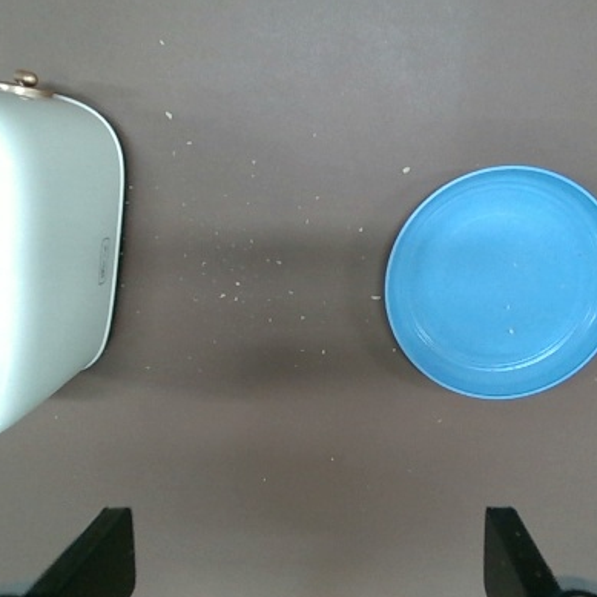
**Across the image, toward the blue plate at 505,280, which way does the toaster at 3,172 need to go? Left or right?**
right

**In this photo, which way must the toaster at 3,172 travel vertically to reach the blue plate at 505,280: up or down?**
down

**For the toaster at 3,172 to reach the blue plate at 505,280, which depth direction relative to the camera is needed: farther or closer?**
farther

